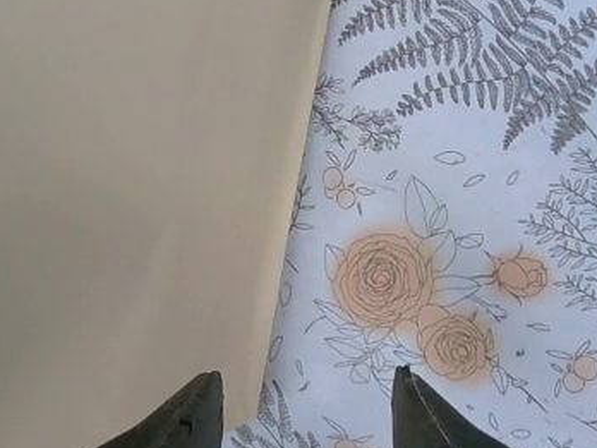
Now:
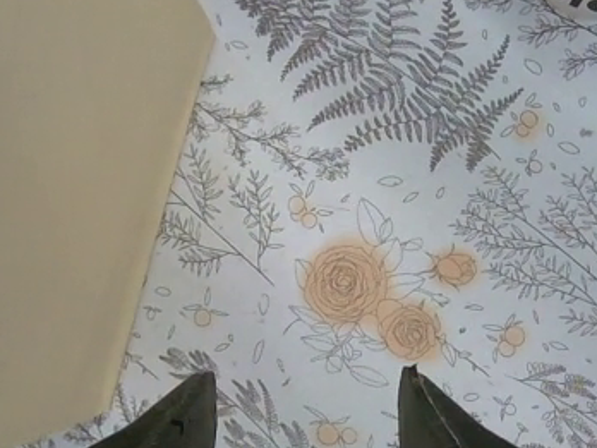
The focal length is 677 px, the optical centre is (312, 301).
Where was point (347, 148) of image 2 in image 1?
[400, 111]
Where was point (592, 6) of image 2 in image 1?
out of view
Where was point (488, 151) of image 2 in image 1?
[582, 128]
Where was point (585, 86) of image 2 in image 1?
out of view
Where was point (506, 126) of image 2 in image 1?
out of view
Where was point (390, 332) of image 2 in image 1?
[431, 344]
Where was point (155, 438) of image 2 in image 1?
on the gripper
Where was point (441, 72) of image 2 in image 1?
[533, 17]
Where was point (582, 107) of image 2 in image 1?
out of view
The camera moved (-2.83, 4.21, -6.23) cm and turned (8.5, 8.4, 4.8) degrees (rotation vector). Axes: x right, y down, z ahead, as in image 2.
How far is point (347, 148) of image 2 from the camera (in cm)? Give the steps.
In image 1: (400, 111)
Lens distortion: small
With the camera's turn undone = (400, 111) rotated by (-8.5, -8.4, -4.8) degrees = (288, 214)
Parallax in y = 214 - 148 = 66 px
Pixels from centre = 214 - 301 = -87 px
Depth = (focal length · move down - pixels from centre · move ahead) / parallax = (677 · 4.21 - (-87) · (-6.23)) / 66 = (2850.17 - 542.01) / 66 = 2308.16 / 66 = 35.0 cm
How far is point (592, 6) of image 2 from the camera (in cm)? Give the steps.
In image 1: out of view, so can't triangulate
Estimated depth ≈ 31.7 cm
